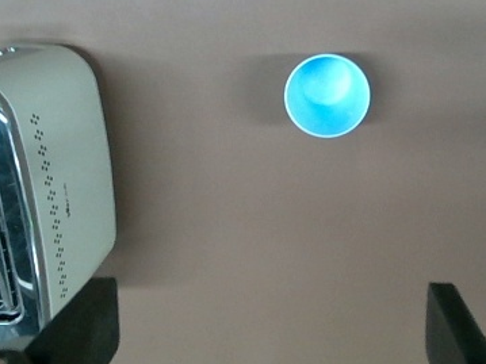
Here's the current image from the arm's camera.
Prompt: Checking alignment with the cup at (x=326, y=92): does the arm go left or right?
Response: Right, judging by the image.

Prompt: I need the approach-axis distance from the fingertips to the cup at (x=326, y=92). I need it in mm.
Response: Around 393 millimetres to go.

